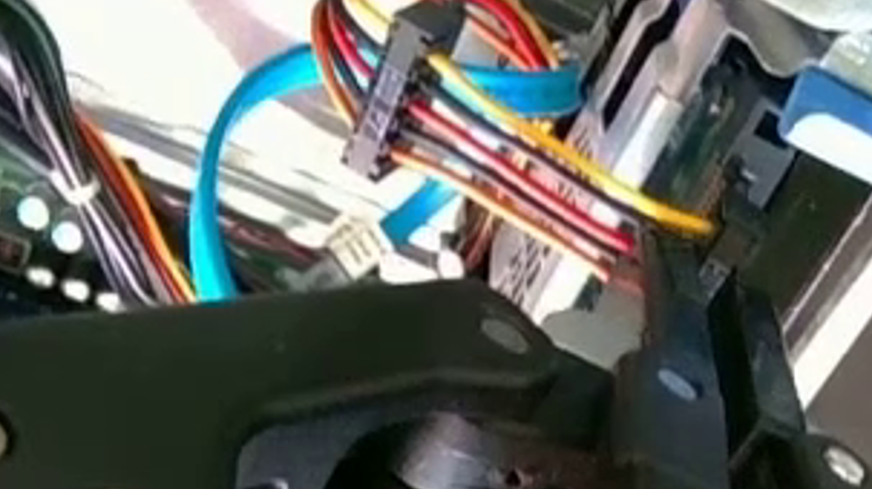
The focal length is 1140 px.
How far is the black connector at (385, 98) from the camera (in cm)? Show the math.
Real span: about 2.6 cm
Endpoints: (346, 165), (443, 1)
Apparent span = sqrt((443 - 346)^2 + (165 - 1)^2) = 191 px
Depth = focal length * real span / apparent span = 1140 * 2.6 / 191 = 15.5 cm
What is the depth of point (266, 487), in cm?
9.1
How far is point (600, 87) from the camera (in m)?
0.201
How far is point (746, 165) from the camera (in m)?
0.158
